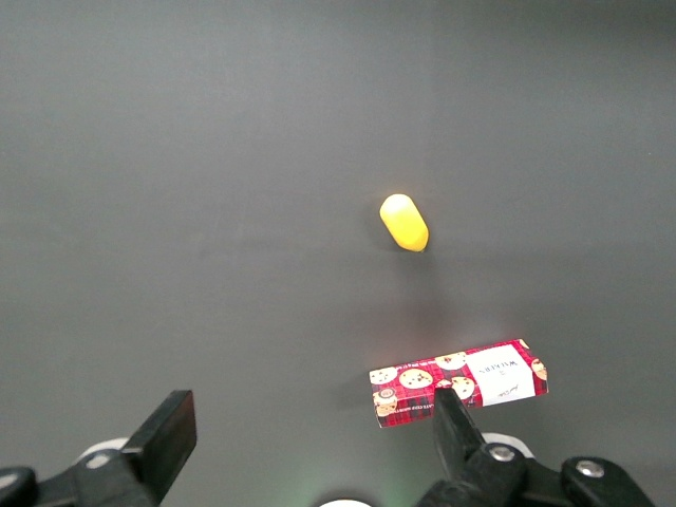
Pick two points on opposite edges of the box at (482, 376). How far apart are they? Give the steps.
Physical span ~ 25.1 cm
Edges: (373, 400), (542, 363)
Apparent span = sqrt((542 - 373)**2 + (400 - 363)**2) = 173 px
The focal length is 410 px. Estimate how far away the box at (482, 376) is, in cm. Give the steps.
Depth = focal length * physical span / apparent span = 410 * 25.1 / 173 = 59.5 cm
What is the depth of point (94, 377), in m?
0.634
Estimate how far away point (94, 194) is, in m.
0.574
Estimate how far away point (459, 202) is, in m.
0.577
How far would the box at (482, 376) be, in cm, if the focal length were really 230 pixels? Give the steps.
Depth = focal length * physical span / apparent span = 230 * 25.1 / 173 = 33.4 cm
